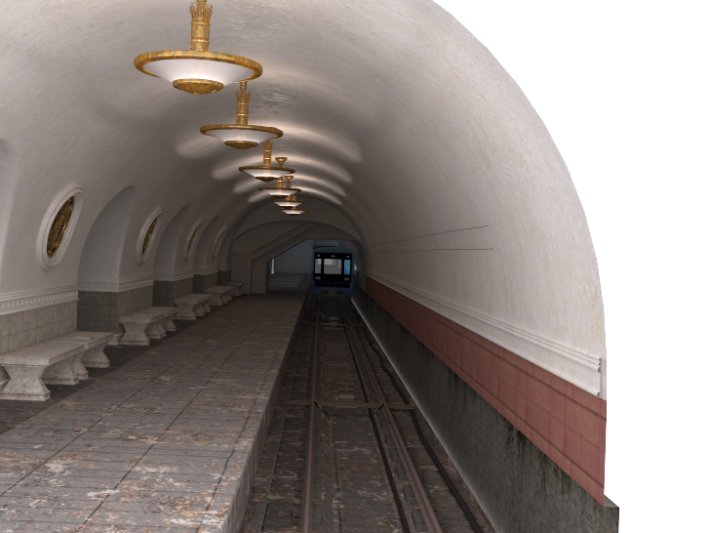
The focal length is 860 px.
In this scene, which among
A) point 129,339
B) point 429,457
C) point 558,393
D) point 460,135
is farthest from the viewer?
point 129,339

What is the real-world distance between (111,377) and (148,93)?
4.06 m

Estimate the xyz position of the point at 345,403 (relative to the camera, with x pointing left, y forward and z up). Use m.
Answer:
(0.18, 16.11, -2.53)

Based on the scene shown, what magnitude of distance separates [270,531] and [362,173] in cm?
942

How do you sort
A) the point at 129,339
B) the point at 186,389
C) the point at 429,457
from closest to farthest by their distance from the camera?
1. the point at 186,389
2. the point at 429,457
3. the point at 129,339

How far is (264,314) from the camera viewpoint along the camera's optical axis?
24655 millimetres

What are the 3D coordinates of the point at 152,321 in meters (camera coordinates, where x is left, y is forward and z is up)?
(3.80, 16.09, -1.04)

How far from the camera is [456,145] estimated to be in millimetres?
8371

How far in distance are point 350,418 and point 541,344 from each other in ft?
29.6

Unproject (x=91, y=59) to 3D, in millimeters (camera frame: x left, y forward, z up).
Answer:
(2569, 8234, 2019)

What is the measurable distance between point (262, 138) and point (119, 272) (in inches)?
264

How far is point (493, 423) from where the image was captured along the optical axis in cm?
970

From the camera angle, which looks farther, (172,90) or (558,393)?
(172,90)

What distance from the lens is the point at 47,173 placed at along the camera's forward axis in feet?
33.2

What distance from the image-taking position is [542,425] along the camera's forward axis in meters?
7.22

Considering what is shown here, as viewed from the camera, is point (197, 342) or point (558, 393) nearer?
point (558, 393)

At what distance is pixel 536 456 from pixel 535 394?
664 mm

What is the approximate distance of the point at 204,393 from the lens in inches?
430

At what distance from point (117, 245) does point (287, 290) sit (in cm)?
2474

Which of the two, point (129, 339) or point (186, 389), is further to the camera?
point (129, 339)

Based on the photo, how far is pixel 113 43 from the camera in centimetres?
810

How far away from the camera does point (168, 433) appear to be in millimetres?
8505

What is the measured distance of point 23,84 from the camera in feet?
25.5
